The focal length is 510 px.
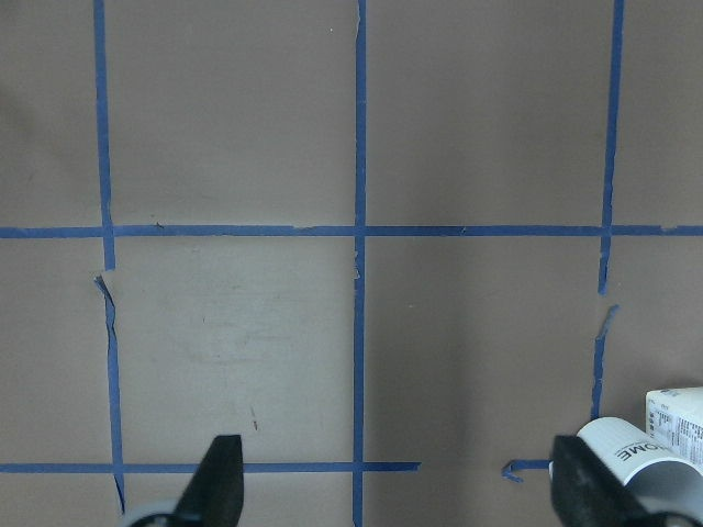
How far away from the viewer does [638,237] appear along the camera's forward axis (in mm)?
497

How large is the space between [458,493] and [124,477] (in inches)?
13.22

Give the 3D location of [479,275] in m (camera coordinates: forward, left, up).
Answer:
(0.497, -0.115, -0.011)

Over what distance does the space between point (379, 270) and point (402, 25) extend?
0.730 ft

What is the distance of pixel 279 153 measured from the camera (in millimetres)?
473

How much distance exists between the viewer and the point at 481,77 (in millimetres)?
468

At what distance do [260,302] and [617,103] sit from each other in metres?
0.38

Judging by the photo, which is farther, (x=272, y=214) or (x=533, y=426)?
(x=533, y=426)

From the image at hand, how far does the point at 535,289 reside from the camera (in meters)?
0.50

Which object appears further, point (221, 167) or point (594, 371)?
point (594, 371)

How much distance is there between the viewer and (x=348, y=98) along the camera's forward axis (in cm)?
46.7

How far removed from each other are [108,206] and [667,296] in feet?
1.79

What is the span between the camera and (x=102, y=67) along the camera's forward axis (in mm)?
456

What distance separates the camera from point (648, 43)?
46.7 centimetres

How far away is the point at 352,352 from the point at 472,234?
16.3cm

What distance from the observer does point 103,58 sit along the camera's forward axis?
455 millimetres

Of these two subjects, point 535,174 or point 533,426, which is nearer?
point 535,174

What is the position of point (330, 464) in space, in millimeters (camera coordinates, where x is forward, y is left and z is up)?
(512, 30, -201)

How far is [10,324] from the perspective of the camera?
0.49m

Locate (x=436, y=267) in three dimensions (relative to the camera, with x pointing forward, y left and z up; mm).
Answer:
(494, -73, -4)

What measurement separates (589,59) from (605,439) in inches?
13.71
